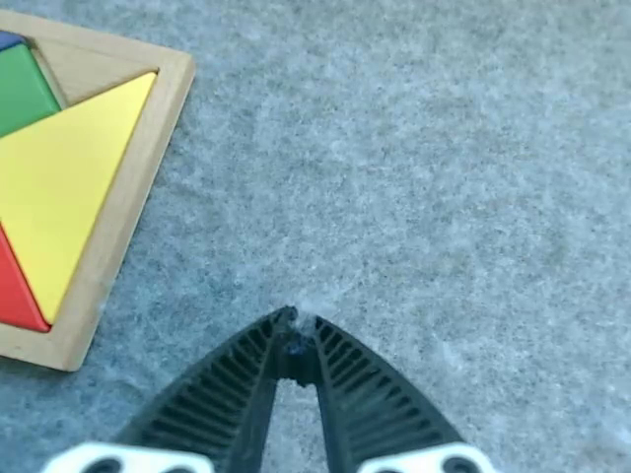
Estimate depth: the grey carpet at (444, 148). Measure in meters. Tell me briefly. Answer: Maybe 0.178 m.
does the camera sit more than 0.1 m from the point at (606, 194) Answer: yes
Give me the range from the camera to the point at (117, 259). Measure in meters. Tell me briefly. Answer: The point at (117, 259) sits about 0.150 m away.
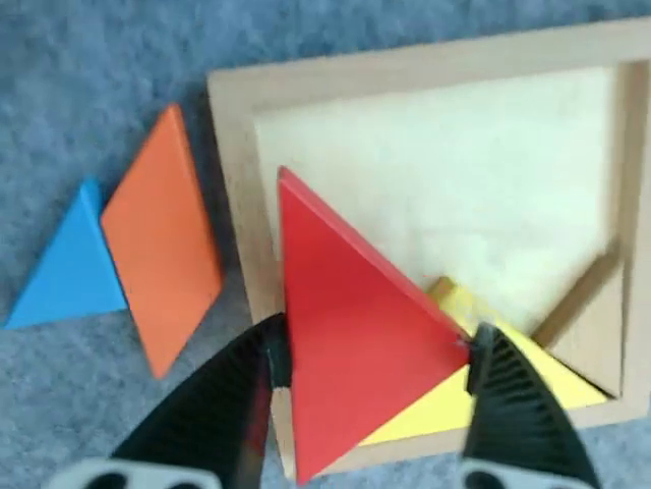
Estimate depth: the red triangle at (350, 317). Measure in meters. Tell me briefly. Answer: Maybe 0.112 m.
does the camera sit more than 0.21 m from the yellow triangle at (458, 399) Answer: no
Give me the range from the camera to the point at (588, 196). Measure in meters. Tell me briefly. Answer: The point at (588, 196) sits about 0.134 m away.
